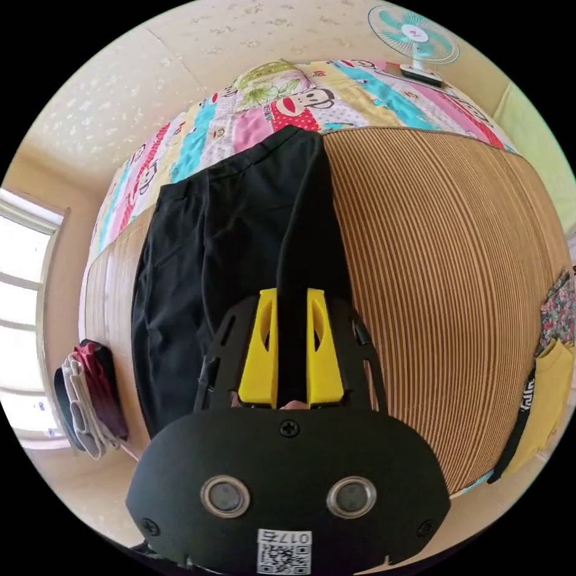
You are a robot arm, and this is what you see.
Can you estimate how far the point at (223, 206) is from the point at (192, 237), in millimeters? 87 millimeters
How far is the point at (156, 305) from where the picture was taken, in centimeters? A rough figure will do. 30 centimeters
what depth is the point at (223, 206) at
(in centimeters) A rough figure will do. 29 centimeters
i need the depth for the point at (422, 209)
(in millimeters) 204 millimeters
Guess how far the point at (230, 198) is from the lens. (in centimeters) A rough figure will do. 29 centimeters
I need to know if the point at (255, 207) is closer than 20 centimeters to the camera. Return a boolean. false
